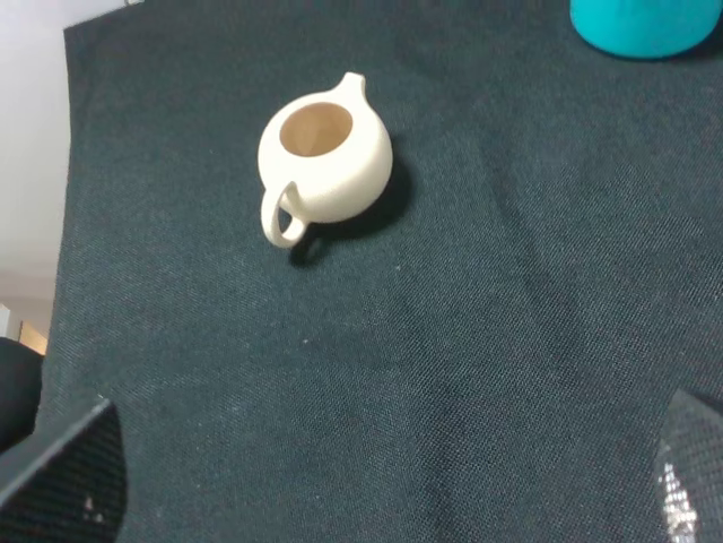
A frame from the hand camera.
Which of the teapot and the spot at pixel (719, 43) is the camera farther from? The spot at pixel (719, 43)
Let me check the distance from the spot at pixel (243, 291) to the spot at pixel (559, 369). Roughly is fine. Around 8 inches
